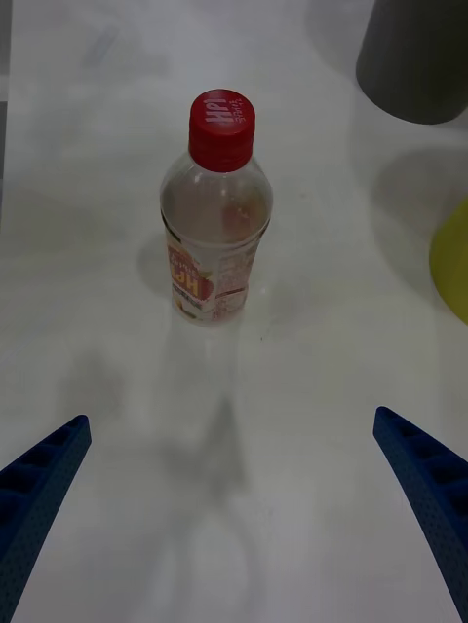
(1) Checking: how far is the bottle at (214, 228) from my camera right now?
Solution: 0.21 m
(2) The spot at (309, 313) is less than 0.28 m from camera, true?
Solution: no
(3) Find the difference in distance from the camera, the spot at (305, 190) versus the spot at (331, 351).
Solution: 0.06 m
(4) Identify the one closer to the camera: the spot at (125, 424) or the spot at (343, 205).
Solution: the spot at (125, 424)
(5) How much greater is the camera distance to the spot at (297, 293) than to the spot at (380, 531)?
Solution: 0.07 m
(6) Now find how far the spot at (331, 351) is from the bottle at (214, 228).
Solution: 0.19 m
